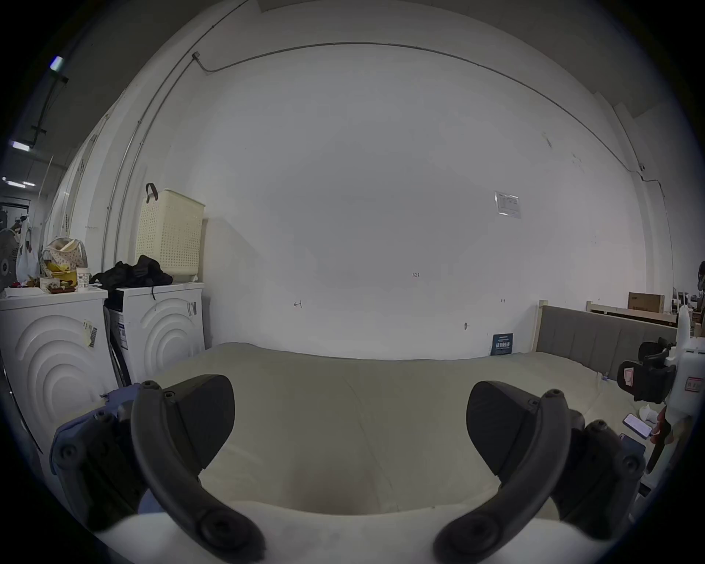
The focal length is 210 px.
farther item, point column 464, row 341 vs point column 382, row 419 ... point column 464, row 341
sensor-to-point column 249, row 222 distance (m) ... 1.14
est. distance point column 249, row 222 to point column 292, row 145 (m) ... 0.57
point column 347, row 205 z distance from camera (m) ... 1.11
